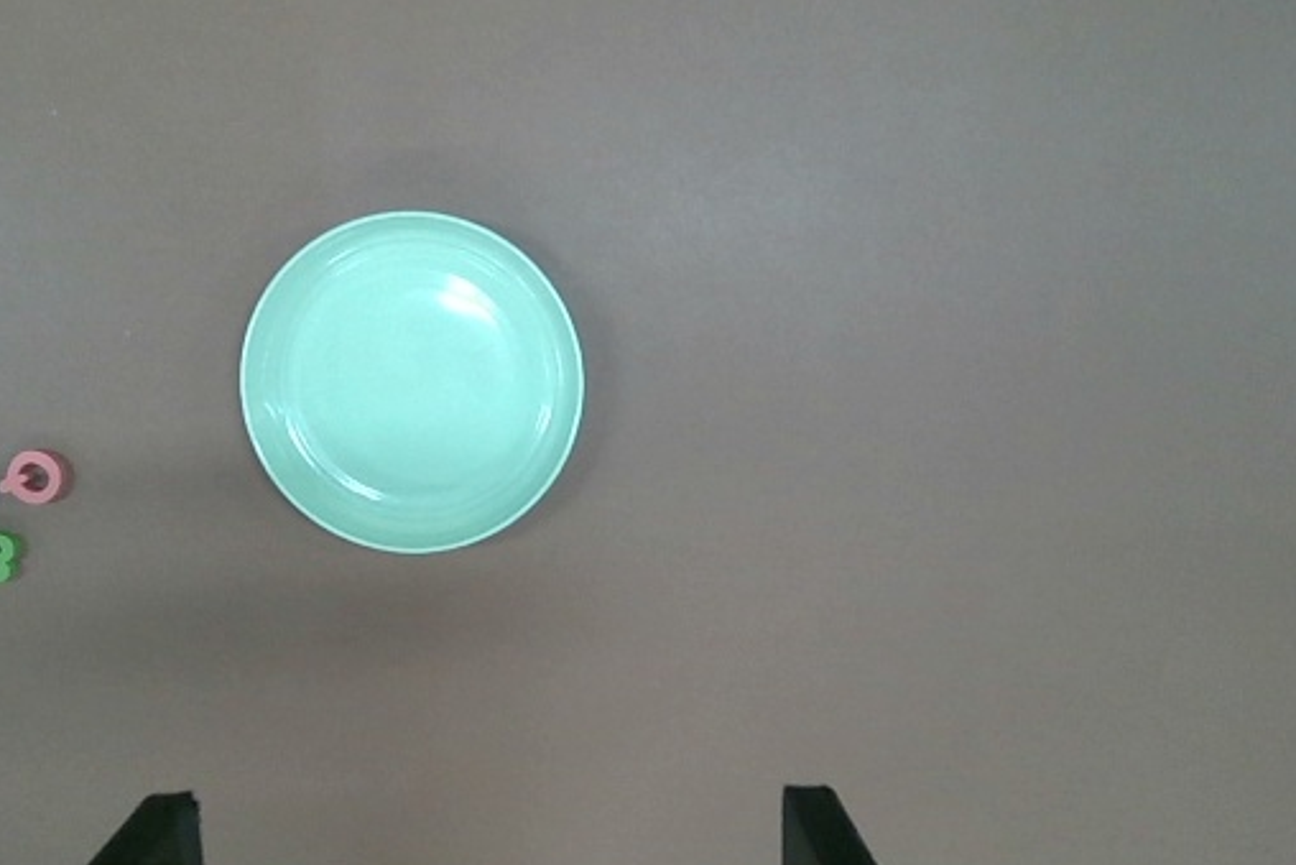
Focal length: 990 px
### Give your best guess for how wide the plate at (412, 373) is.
19.8 cm

